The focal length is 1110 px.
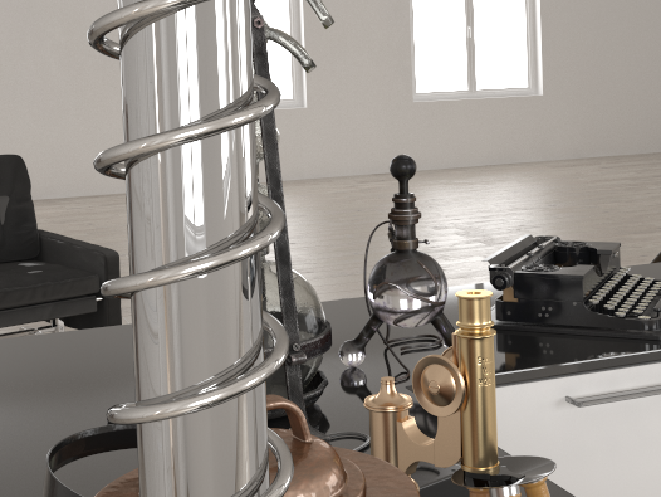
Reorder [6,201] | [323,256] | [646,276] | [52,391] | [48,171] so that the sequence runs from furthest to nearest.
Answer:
[48,171], [323,256], [6,201], [646,276], [52,391]

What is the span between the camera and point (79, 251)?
4845 millimetres

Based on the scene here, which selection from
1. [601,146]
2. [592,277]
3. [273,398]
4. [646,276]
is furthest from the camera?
[601,146]

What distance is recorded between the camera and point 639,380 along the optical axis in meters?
1.71

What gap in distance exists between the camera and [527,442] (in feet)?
5.42

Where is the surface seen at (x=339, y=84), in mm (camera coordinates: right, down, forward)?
(111, -1905, 12859)

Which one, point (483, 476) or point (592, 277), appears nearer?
point (483, 476)

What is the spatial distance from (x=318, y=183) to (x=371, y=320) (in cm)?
1077

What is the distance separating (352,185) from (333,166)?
1.01 metres

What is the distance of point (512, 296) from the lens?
187 cm

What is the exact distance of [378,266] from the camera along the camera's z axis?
164 cm

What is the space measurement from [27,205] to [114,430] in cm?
476

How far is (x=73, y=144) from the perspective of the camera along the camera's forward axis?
1192 cm

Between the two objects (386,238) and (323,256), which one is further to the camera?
(386,238)

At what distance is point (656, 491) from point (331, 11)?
1139 cm

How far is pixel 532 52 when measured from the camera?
13826 millimetres

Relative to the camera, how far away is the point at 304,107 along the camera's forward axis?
12831 mm

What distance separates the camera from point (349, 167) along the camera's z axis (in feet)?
42.8

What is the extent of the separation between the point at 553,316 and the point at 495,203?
8.40 meters

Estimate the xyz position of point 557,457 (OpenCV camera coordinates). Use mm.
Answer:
(330, 299, 1673)

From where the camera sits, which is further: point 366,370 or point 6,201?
point 6,201

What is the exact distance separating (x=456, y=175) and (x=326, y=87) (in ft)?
5.97

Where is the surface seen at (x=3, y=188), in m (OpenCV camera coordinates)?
(-1.52, -0.28, 5.15)
